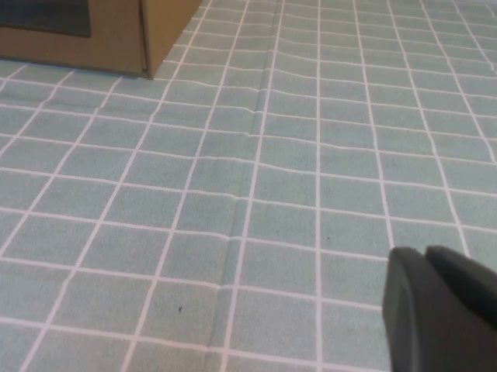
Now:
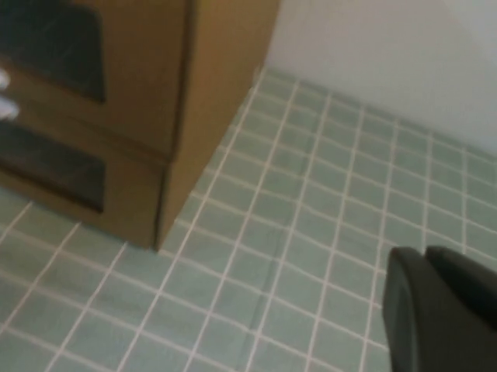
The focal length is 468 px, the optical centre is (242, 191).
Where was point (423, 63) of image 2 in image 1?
out of view
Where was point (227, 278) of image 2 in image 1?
[224, 86]
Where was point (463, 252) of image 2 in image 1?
[444, 47]
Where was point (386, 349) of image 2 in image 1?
[392, 108]
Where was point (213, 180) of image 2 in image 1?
[192, 36]
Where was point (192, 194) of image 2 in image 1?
[176, 45]
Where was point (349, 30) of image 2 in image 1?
out of view
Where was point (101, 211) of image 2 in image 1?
[89, 36]
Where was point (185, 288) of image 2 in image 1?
[185, 95]
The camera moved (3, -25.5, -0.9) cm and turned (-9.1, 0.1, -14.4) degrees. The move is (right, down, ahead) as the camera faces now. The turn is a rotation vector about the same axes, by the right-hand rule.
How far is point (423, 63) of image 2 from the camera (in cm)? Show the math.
In image 1: out of view, so can't triangulate
Depth by eye ≈ 58.6 cm
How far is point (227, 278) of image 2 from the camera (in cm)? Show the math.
In image 1: (224, 86)
Lens distortion: small
Without the rotation = (224, 86) rotated by (9.1, -0.1, 14.4) degrees = (260, 4)
Shift in y = 4 − 278 = -274 px
Pixels from centre = 4 − 191 = -187 px
Depth = (focal length × move down − pixels from centre × move ahead) ÷ shift = (468 × (-25.5) − (-187) × (-0.9)) ÷ (-274) = (-11934 − 168.3) ÷ (-274) = -12102.3 ÷ (-274) = 44.2 cm
